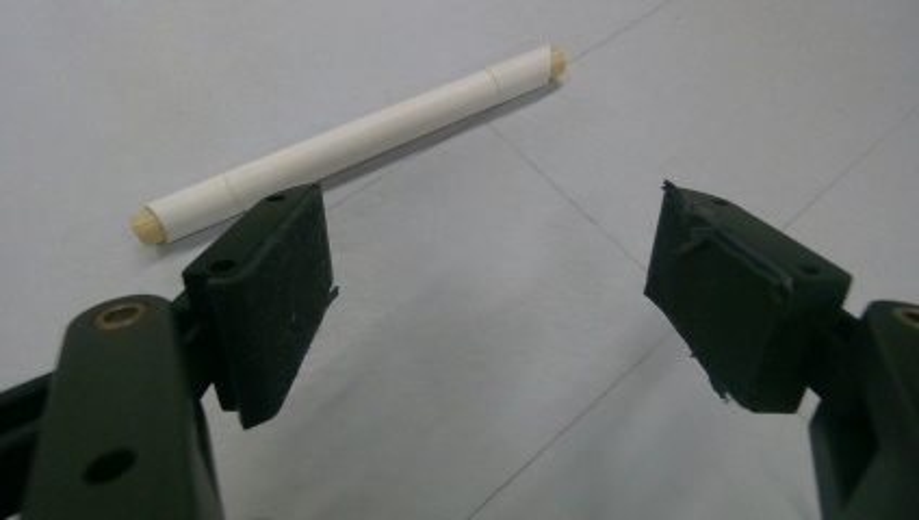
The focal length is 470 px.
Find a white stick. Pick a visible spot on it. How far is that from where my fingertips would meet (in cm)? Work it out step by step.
Where the fingertips would meet: at (480, 239), depth ≈ 10.8 cm
White stick: at (347, 139), depth ≈ 14.8 cm
Forward = object depth - fingertip depth = 14.8 - 10.8 = 4.0 cm
Right of the fingertips ≈ -4.0 cm
Down from the fingertips ≈ -3.3 cm
Straight-line distance = sqrt(forward^2 + right^2 + down^2) = sqrt(4.0^2 + (-4.0)^2 + (-3.3)^2) = 6.5 cm
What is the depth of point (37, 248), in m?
0.140
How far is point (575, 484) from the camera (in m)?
0.111
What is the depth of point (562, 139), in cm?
15.9
